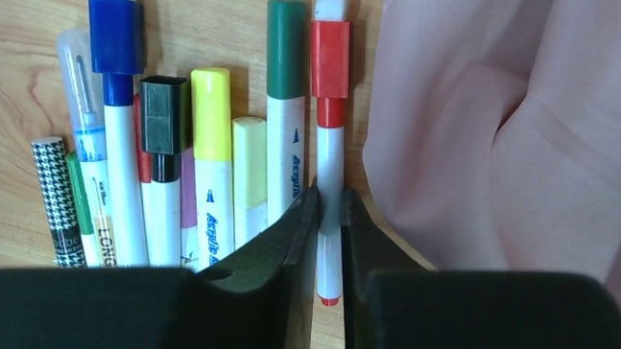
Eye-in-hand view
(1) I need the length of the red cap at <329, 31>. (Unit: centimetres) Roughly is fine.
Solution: Roughly 3 centimetres.
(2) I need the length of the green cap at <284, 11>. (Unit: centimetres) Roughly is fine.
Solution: Roughly 3 centimetres.
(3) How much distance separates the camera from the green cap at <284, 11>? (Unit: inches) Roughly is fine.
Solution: 5 inches, roughly.
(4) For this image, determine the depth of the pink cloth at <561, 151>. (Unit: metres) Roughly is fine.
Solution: The pink cloth at <561, 151> sits about 0.11 metres away.
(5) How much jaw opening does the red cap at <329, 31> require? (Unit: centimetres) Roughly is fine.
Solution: Something like 1 centimetre.
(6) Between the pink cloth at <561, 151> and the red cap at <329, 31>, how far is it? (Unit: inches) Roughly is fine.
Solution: It comes to 3 inches.
